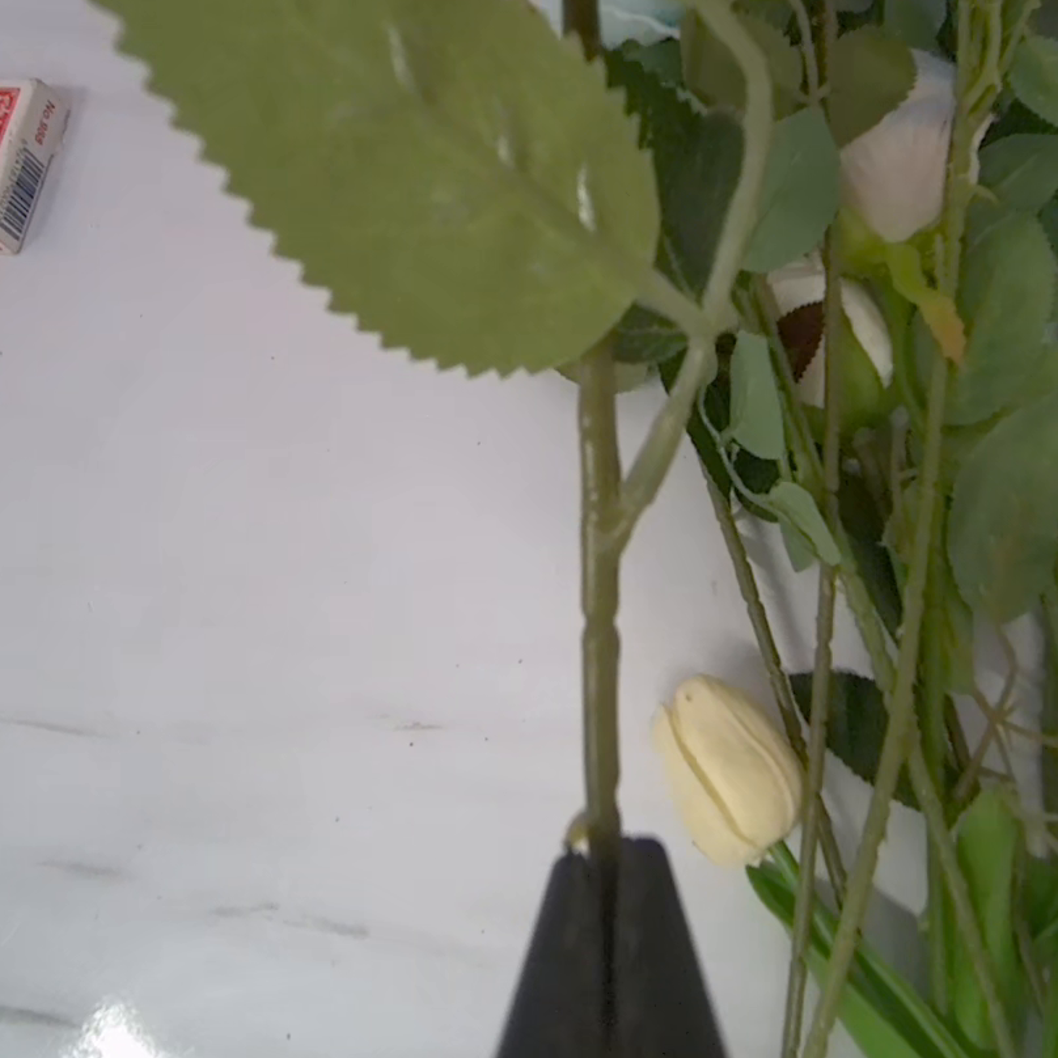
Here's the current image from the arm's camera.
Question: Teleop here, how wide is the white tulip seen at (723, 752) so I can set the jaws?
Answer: 1.3 inches

